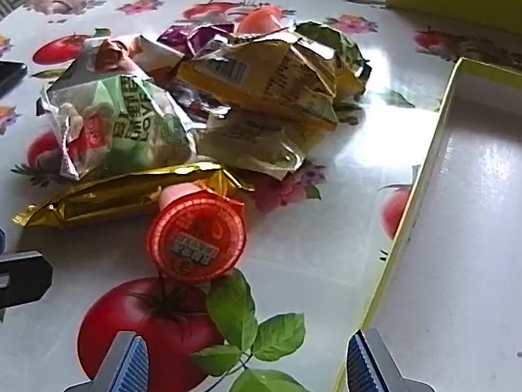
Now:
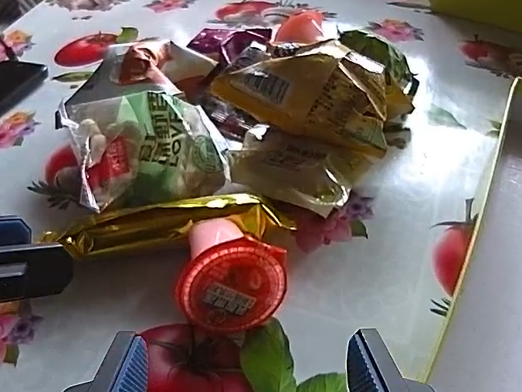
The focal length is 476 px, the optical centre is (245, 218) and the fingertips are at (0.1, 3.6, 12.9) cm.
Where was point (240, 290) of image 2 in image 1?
[204, 240]
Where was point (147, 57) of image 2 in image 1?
[119, 48]
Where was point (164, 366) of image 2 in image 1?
[137, 313]
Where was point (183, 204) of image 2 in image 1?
[153, 172]
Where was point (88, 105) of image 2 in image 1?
[67, 90]
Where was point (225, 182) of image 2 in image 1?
[190, 155]
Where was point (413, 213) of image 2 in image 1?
[363, 178]
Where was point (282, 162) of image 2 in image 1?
[241, 135]
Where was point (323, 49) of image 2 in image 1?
[277, 35]
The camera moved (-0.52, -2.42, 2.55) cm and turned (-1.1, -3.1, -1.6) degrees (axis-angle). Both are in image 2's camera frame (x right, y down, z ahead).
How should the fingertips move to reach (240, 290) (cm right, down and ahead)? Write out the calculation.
Same point in image 1: (204, 240)
Lens distortion: small
With the camera's turn undone = (204, 240) rotated by (1.1, 3.1, 1.6) degrees = (229, 230)
Parallax in y = 230 - 290 = -60 px
Pixels from centre = 230 - 218 = 12 px
Depth = (focal length * move down - pixels from centre * move ahead) / parallax = (476 * (-2.42) - 12 * 2.55) / (-60) = (-1151.92 - 30.6) / (-60) = -1182.52 / (-60) = 19.7 cm
Right of the camera = (x - centre x) * depth / focal length = (240 - 245) * 19.7 / 476 = -0.2 cm
Down from the camera = (y - centre y) * depth / focal length = (290 - 218) * 19.7 / 476 = 3.0 cm
From the fingertips = (right, down, depth) - fingertips = (-0.2, 3.0, 19.7) - (0.1, 3.6, 12.9) = (-0.3, -0.6, 6.8) cm
If I closed now, would that point be between the fingertips? no
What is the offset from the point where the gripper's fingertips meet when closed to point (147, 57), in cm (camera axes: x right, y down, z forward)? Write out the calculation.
Same point in image 1: (119, 48)
Lens distortion: too large to triangulate
Estimated depth ~ 27.3 cm
Right of the camera ~ -6.0 cm
Down from the camera ~ -9.7 cm
From the fingertips = (right, down, depth) - fingertips = (-6.0, -9.7, 27.3) - (0.1, 3.6, 12.9) = (-6.1, -13.3, 14.4) cm
If I closed now, would that point be between the fingertips? no
